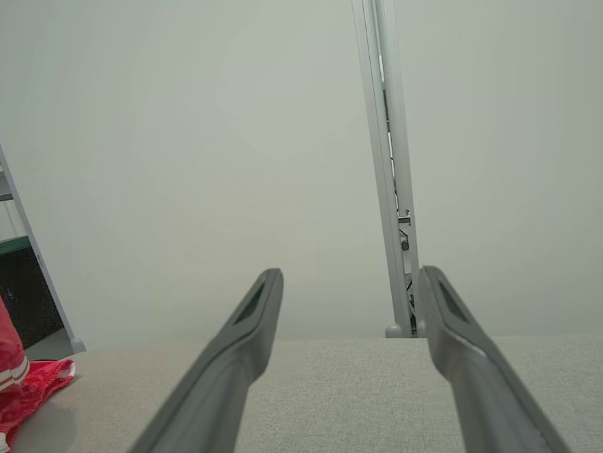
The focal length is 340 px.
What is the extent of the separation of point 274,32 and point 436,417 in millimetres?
695

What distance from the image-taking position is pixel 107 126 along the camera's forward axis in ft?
2.783

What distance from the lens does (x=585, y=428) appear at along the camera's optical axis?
23.9cm

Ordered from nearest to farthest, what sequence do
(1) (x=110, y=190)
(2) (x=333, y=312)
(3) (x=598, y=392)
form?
(3) (x=598, y=392) < (2) (x=333, y=312) < (1) (x=110, y=190)

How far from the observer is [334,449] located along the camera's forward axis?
278 millimetres

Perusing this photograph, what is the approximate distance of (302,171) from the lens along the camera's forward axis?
718mm

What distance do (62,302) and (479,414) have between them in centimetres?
123.2

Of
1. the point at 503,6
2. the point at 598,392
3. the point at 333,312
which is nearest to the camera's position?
the point at 598,392

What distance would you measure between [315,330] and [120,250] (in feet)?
1.792

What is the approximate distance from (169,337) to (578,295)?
97.9cm

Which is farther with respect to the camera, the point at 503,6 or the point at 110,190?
the point at 110,190

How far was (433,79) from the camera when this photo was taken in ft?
1.980

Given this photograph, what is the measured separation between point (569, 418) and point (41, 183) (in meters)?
1.182

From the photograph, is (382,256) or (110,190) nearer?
(382,256)

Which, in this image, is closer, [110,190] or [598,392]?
[598,392]

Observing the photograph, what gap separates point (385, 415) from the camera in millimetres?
305

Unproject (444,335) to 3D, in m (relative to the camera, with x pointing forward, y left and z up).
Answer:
(0.076, -0.034, -0.026)

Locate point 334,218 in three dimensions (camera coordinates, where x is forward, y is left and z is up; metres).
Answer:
(0.717, -0.072, 0.016)

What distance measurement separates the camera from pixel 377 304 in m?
0.728

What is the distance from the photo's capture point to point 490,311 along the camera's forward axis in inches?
25.66

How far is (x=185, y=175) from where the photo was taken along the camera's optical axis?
81.1cm

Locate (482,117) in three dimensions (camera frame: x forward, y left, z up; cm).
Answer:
(58.4, -32.9, 20.0)

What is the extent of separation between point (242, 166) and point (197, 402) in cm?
72.1
